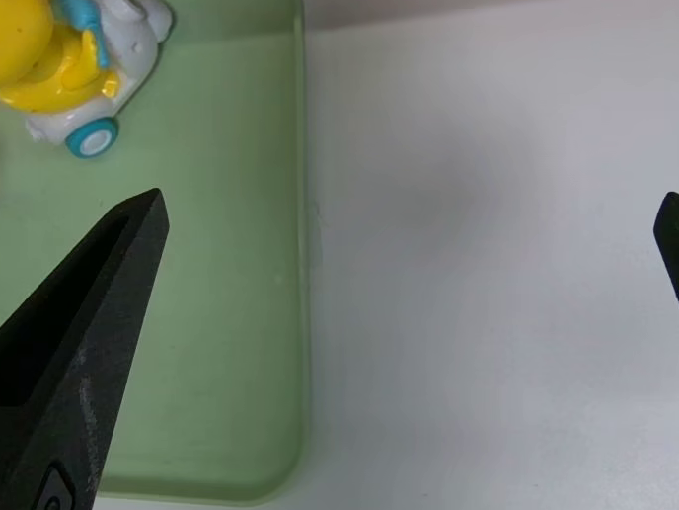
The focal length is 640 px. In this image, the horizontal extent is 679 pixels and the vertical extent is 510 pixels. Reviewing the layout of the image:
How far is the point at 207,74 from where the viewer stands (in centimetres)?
32.5

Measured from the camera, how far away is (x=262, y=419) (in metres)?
0.304

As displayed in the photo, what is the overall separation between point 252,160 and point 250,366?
99 millimetres

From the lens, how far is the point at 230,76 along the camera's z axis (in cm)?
32.2

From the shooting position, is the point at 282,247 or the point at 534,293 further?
the point at 282,247

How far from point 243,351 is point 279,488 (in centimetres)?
6.5

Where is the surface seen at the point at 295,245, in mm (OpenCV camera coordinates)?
(-21, -5, 308)

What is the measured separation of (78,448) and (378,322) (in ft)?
0.701

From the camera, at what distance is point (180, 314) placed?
319 millimetres

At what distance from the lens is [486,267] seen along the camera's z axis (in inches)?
11.24

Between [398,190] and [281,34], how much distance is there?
0.099m

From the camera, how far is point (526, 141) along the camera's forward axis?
28.6cm

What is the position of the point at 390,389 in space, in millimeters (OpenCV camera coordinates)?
(23, 61, 291)

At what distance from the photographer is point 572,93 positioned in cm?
28.3

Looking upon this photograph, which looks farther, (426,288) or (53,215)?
(53,215)

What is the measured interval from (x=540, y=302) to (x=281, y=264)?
120 mm

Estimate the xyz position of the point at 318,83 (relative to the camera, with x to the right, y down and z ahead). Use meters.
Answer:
(-0.010, -0.084, 0.313)

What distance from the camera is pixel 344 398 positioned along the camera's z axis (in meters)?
0.295

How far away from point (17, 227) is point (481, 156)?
0.804ft

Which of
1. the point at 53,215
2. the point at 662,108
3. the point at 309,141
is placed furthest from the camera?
the point at 53,215

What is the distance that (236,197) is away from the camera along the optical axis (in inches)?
12.48

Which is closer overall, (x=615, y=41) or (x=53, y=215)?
(x=615, y=41)

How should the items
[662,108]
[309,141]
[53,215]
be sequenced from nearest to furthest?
[662,108]
[309,141]
[53,215]
